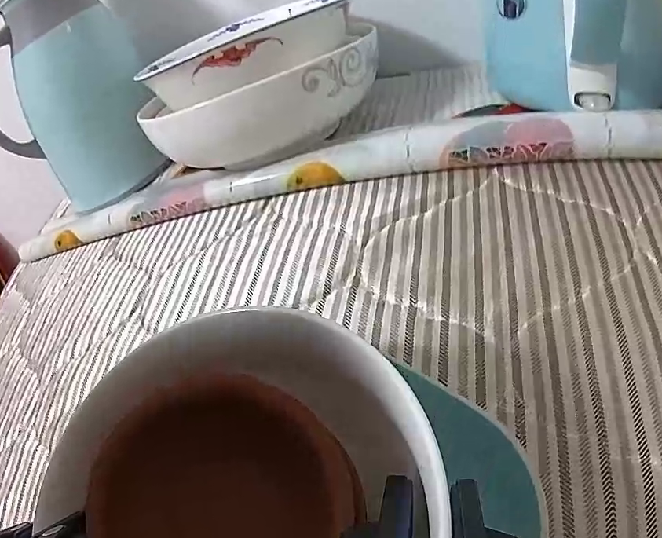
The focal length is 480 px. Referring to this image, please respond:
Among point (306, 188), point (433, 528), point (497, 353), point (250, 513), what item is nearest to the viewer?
point (433, 528)

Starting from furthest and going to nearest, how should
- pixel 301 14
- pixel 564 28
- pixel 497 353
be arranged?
pixel 301 14 > pixel 564 28 > pixel 497 353

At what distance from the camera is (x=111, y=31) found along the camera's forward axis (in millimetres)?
374

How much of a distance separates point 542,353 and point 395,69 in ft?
1.15

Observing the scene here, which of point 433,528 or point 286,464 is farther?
point 286,464

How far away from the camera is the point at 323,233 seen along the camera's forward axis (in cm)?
29.0

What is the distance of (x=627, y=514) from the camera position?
5.05 inches

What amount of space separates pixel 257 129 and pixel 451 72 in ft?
0.69

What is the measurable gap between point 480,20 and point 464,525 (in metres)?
0.44

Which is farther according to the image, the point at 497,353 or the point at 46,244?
the point at 46,244

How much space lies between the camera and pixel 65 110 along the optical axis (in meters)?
0.37

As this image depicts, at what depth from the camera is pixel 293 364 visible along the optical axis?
0.449 feet

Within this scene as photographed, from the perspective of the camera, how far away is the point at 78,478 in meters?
0.13

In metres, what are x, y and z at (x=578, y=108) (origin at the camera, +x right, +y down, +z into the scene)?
(0.153, -0.113, 0.277)

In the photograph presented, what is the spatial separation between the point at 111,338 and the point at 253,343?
198 mm

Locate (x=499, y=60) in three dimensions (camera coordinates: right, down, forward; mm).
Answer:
(112, -158, 316)

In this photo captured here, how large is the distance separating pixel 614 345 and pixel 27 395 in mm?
366

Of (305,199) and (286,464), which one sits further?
(305,199)

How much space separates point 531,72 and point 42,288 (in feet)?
1.40

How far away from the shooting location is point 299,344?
132mm

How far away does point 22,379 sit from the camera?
12.17 inches

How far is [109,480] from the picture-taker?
0.11 metres

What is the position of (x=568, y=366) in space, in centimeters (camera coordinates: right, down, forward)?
(9.7, 3.8, 17.8)
